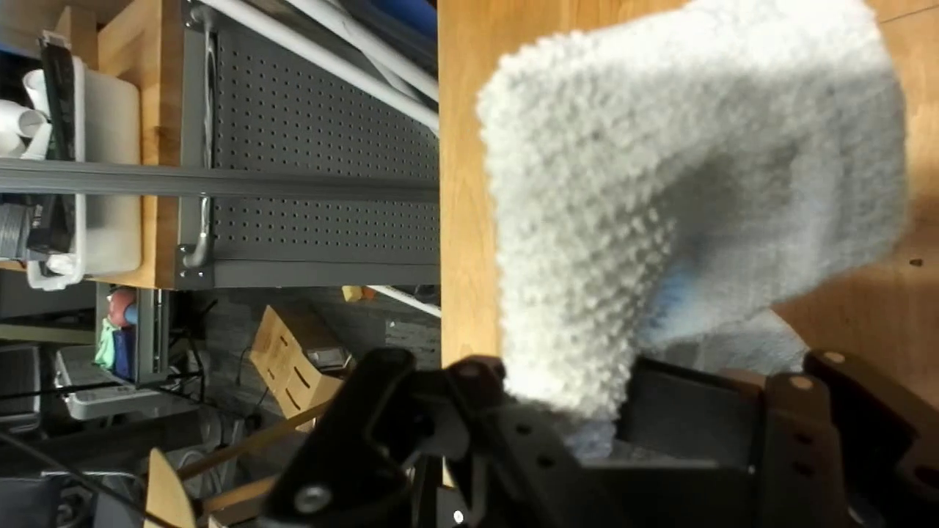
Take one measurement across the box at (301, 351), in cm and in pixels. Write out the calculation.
Real size ≈ 36.6 cm
Opposite edges: (261, 376), (331, 333)
Size in the image = √((331 - 261)² + (376 - 333)²) = 82 px
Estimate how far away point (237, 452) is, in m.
1.51
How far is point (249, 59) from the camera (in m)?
0.91
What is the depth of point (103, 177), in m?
0.75
